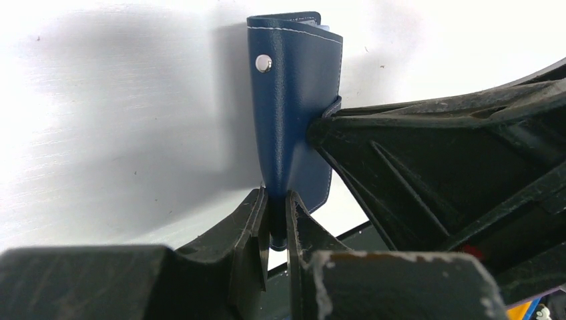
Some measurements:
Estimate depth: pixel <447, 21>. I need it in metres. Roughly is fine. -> 0.23m
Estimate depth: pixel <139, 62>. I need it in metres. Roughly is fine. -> 0.12m
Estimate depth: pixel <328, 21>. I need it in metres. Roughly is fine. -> 0.17m
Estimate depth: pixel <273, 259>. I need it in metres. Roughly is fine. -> 0.22m
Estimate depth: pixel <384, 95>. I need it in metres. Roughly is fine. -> 0.22m
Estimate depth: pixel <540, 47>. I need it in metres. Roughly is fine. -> 0.36m
